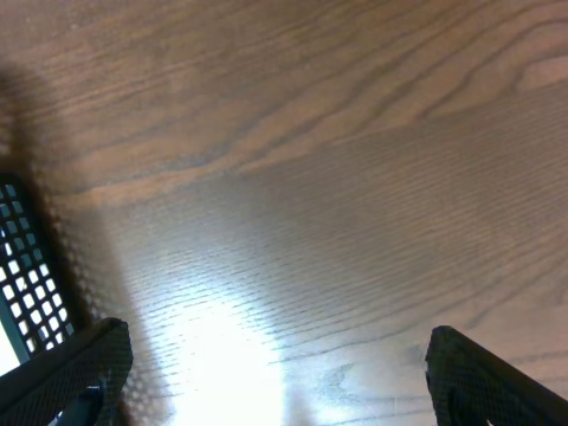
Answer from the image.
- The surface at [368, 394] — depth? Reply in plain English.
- Estimated at 33.4 cm.
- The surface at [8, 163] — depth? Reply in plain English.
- Estimated at 28.6 cm.
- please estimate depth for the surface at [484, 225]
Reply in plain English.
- 31.1 cm from the camera.
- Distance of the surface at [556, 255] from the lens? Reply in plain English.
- About 31.7 cm.
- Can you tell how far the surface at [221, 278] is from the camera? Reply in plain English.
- 31.0 cm from the camera.
